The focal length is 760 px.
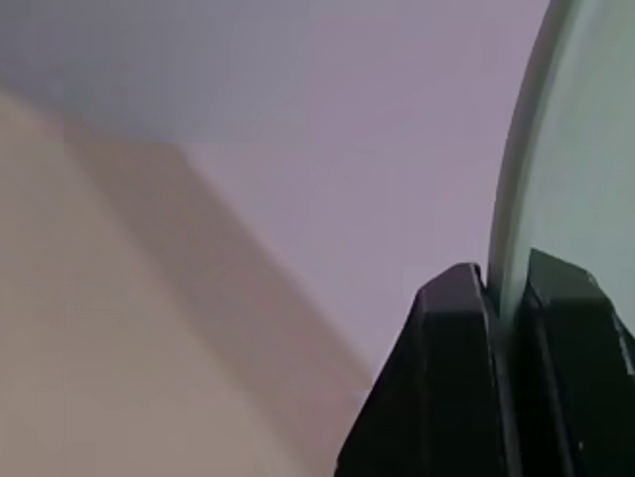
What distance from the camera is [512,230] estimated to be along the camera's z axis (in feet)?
0.256

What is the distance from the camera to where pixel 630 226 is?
0.106 meters

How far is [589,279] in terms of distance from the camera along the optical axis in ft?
0.257

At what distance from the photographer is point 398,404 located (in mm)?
69

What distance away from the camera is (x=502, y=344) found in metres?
0.076

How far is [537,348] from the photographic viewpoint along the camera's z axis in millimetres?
72

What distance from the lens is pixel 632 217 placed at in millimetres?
105

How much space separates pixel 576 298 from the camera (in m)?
0.076
